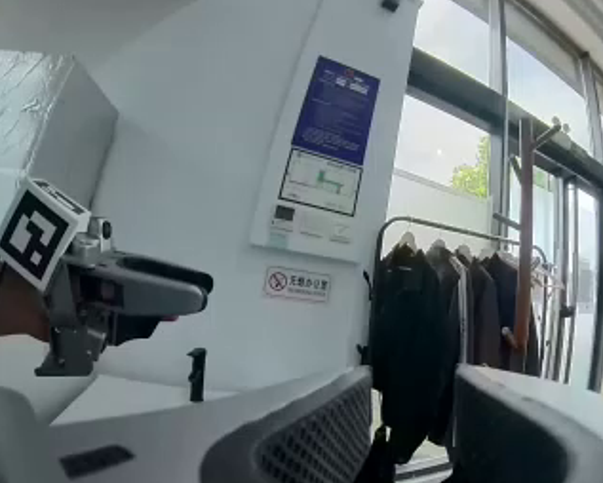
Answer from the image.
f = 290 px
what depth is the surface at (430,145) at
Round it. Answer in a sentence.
From where the picture was taken, the surface at (430,145) is about 5 feet away.
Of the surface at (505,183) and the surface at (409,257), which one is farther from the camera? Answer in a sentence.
Comparing the surface at (505,183) and the surface at (409,257), the more distant object is the surface at (505,183).
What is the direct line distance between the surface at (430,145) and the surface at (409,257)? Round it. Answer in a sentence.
distance from the surface at (430,145) to the surface at (409,257) is roughly 3 feet
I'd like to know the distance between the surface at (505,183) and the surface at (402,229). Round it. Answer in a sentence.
The surface at (402,229) lies at a distance from the surface at (505,183) of about 3 feet.
